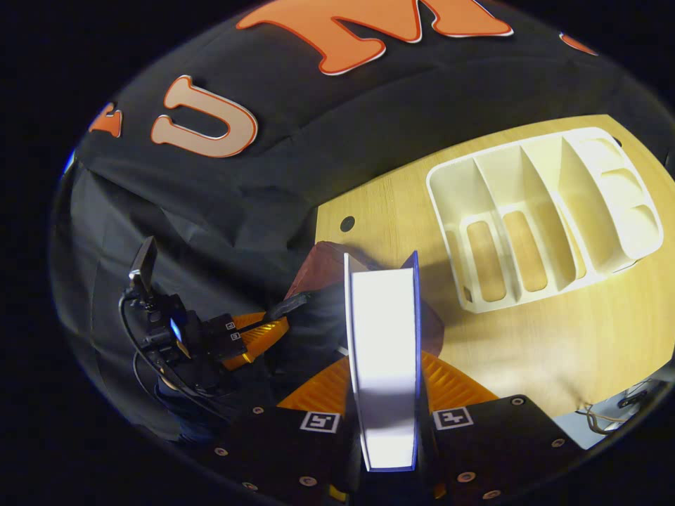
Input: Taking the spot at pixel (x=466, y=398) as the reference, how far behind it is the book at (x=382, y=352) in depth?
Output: 3.2 cm more distance.
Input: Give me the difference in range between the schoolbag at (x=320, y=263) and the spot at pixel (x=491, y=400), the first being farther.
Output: Looks like 46.7 cm.
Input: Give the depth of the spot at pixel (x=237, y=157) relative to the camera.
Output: Roughly 49.2 cm from the viewpoint.
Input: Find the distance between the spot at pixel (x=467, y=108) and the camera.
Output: I'd say 33.6 cm.
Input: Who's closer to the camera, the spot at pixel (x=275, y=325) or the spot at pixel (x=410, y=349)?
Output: The spot at pixel (x=410, y=349) is closest.
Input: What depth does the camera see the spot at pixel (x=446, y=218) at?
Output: About 33.9 cm from the camera.
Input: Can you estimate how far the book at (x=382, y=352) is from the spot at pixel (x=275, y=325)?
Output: Around 18.4 cm.
